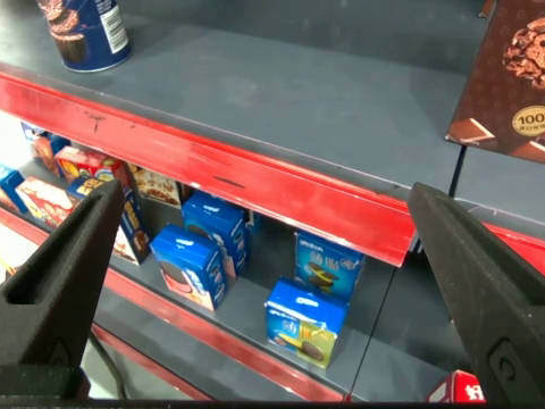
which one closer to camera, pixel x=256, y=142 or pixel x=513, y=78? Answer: pixel x=513, y=78
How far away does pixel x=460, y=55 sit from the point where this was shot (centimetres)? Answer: approximately 33.9 centimeters
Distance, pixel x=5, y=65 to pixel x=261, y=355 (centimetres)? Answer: approximately 51.9 centimeters
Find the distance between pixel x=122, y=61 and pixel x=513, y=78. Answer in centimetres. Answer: approximately 31.8 centimeters
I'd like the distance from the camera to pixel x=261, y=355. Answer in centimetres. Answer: approximately 59.3 centimeters
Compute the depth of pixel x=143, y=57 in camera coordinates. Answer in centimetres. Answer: approximately 35.5 centimeters
